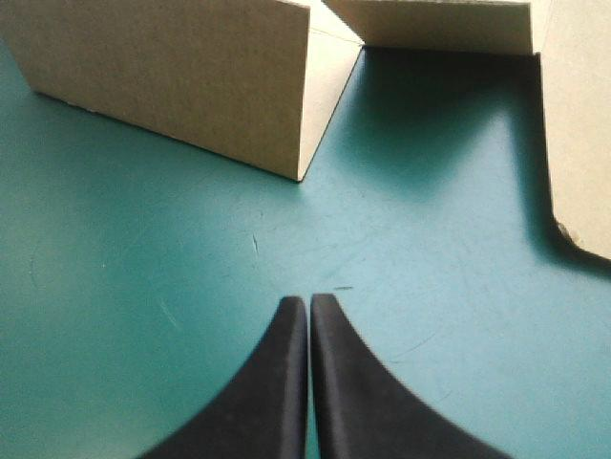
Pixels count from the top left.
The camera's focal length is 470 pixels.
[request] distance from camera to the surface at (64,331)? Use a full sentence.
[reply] In camera coordinates, the surface at (64,331) has a depth of 23.5 cm.
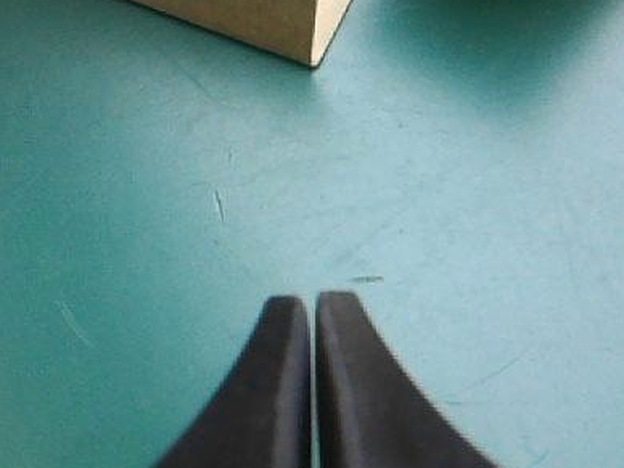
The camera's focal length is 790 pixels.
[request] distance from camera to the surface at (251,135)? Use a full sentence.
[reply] In camera coordinates, the surface at (251,135) has a depth of 25.8 cm.
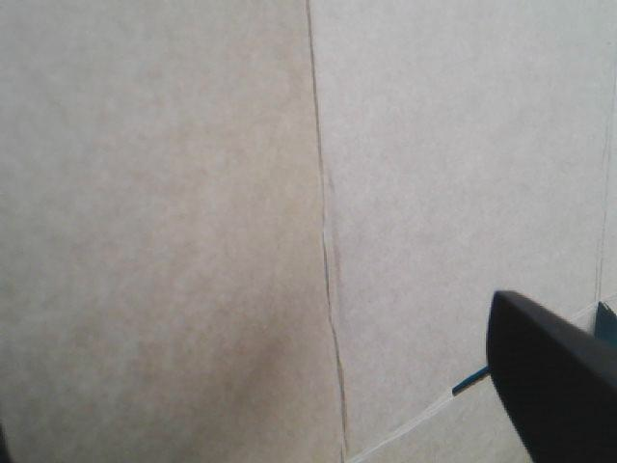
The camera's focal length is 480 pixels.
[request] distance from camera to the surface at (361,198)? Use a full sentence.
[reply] In camera coordinates, the surface at (361,198) has a depth of 17.0 cm.
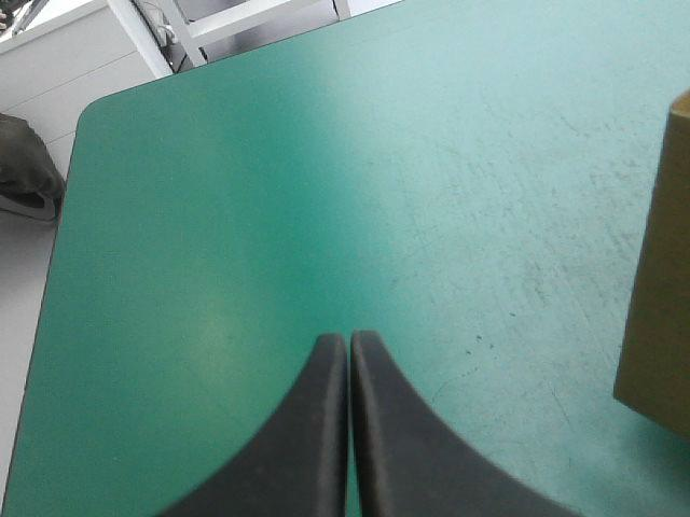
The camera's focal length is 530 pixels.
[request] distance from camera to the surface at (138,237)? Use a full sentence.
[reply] In camera coordinates, the surface at (138,237) has a depth of 53.6 cm.
